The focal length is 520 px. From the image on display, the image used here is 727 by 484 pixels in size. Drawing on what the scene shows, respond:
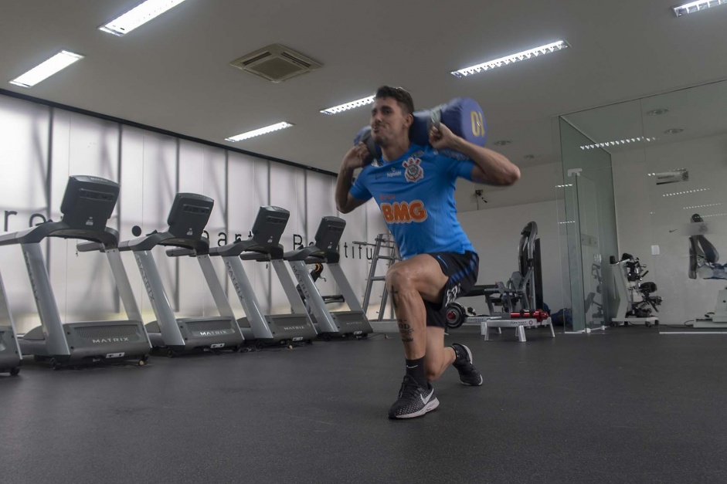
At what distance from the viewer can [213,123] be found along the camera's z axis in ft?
23.6

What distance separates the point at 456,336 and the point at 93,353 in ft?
15.6

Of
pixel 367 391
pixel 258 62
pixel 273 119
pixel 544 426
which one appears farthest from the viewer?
pixel 273 119

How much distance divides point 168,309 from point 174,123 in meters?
3.24

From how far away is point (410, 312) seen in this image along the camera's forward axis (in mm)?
2061

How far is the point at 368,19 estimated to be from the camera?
4.73 metres

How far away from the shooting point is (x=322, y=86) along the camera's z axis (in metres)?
6.13

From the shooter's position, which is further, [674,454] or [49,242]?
[49,242]

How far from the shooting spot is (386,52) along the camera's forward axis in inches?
211

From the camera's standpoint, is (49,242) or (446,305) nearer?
(446,305)

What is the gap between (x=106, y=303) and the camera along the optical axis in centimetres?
652

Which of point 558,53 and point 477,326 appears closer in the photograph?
point 558,53

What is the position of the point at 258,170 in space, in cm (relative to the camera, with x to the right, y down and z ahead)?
(-178, -120, 882)

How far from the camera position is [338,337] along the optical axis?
680cm

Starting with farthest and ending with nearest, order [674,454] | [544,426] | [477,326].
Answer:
[477,326]
[544,426]
[674,454]

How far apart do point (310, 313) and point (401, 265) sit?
17.3ft

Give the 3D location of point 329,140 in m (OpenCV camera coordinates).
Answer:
(-0.53, -1.58, 8.15)

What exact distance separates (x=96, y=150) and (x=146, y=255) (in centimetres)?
258

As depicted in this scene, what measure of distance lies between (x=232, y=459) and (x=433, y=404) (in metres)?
0.91

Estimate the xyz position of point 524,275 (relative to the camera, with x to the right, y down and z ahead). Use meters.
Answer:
(2.18, 0.46, 7.08)

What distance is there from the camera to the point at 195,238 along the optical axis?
16.8 feet

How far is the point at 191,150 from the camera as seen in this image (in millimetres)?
7855

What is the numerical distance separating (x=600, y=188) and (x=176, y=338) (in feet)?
22.8
